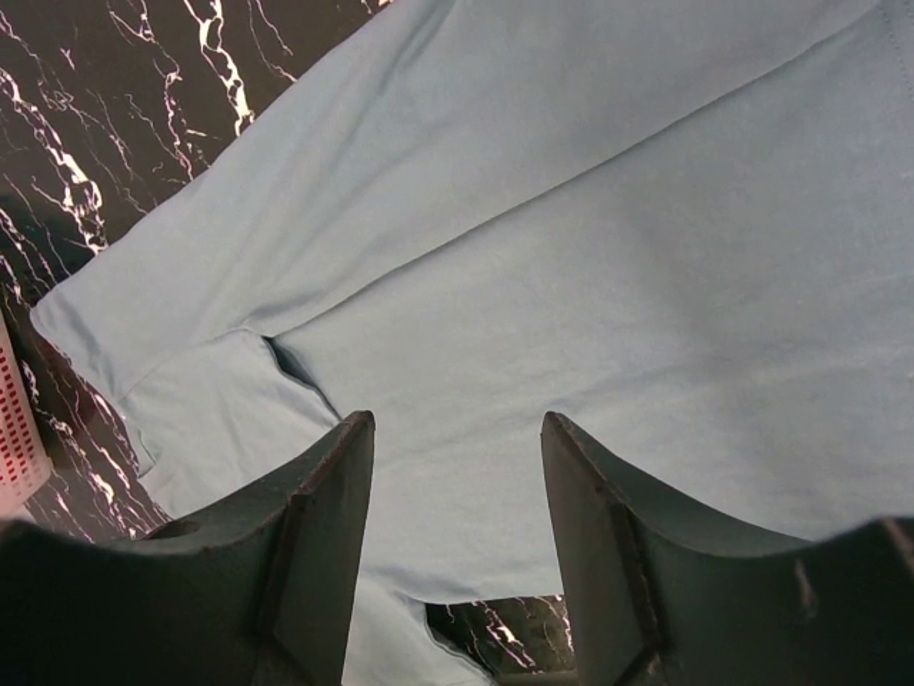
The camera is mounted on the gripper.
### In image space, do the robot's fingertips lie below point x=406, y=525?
no

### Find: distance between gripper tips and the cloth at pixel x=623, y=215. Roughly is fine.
0.17 meters

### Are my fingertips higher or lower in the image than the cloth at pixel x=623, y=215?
lower

